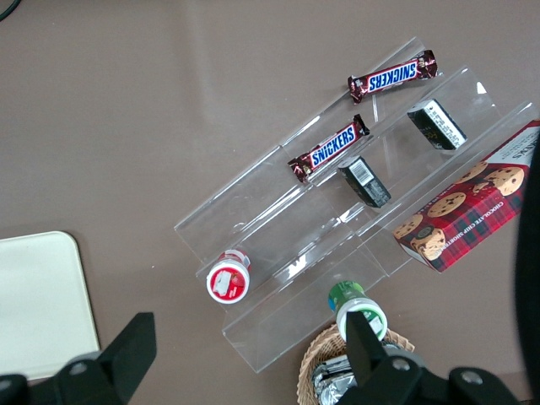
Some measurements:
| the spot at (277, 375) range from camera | 23.7in |
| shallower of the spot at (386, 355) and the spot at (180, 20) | The spot at (386, 355) |
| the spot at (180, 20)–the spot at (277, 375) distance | 24.7in |
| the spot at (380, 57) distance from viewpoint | 21.9in |
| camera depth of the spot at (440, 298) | 23.4in |
